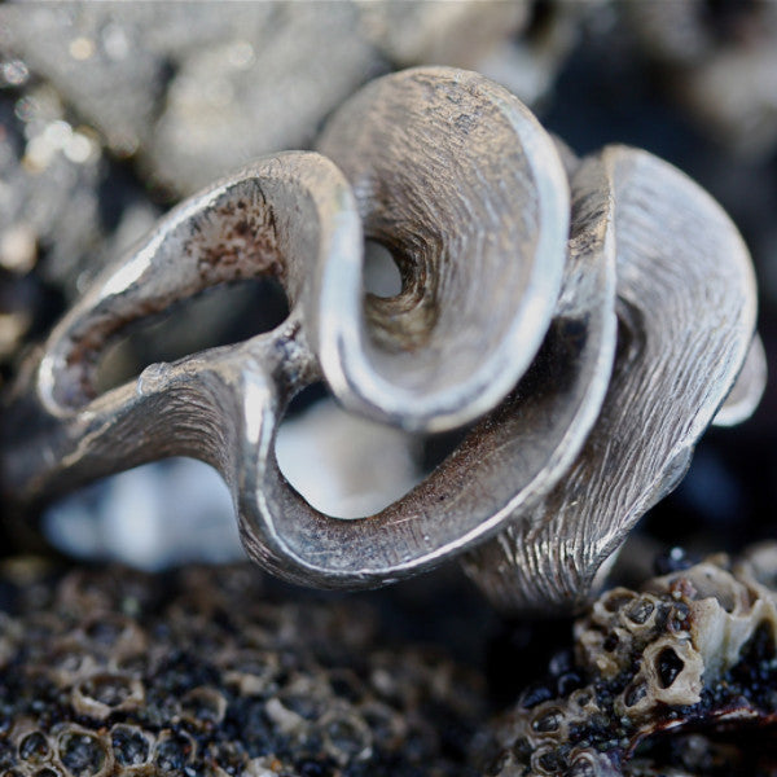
The swirl of metal seen at (645, 383) lies at roughly 0.050 metres from the camera.
At its longest, the swirl of metal seen at (645, 383) measures roughly 0.015 metres.
